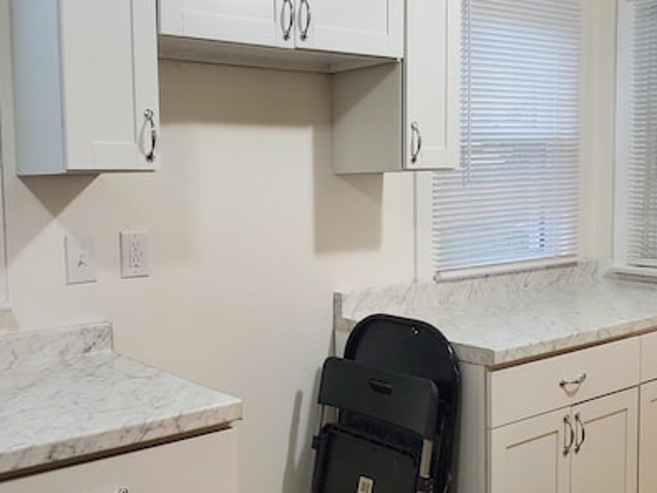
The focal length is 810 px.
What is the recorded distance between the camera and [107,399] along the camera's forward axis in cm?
174

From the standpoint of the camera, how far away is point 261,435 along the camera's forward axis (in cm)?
255

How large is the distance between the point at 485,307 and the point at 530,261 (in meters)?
0.55

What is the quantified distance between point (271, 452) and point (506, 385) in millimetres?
806

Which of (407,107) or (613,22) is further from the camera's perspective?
(613,22)

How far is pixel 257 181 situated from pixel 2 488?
50.6 inches

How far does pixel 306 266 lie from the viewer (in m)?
2.61

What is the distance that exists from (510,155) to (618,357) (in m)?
0.98

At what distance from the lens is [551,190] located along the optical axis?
11.0 ft

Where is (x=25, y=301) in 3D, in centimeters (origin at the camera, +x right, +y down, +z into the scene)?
(-78, 14, 207)

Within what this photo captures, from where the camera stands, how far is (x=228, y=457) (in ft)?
5.66

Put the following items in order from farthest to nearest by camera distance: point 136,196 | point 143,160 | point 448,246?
1. point 448,246
2. point 136,196
3. point 143,160

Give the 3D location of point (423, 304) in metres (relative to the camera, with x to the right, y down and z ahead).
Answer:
(0.34, 0.21, 2.89)

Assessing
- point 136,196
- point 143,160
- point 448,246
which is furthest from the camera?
point 448,246

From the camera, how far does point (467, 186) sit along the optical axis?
3059 millimetres

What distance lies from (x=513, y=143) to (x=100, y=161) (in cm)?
187

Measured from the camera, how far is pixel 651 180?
3.35 metres

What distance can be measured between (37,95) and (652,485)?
2.24m

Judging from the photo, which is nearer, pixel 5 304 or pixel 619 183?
pixel 5 304

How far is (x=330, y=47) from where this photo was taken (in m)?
2.22

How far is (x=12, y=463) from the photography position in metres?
1.43

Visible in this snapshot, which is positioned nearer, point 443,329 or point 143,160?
point 143,160

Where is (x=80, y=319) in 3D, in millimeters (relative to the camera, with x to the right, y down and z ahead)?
(-669, 197, 2160)
